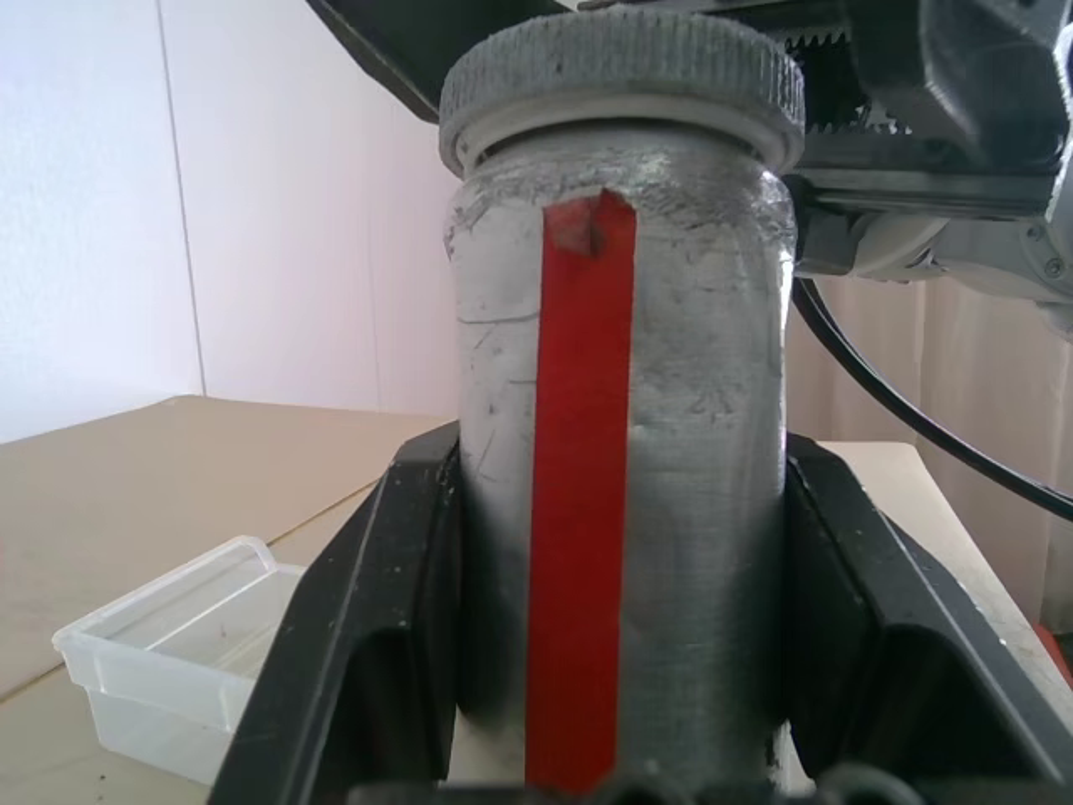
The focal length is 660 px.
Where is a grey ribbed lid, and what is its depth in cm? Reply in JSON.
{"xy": [619, 76], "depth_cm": 6.2}
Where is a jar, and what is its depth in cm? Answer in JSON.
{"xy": [619, 503], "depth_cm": 6.4}
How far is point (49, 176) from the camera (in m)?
0.636
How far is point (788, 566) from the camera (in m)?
0.071
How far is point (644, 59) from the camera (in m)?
0.062
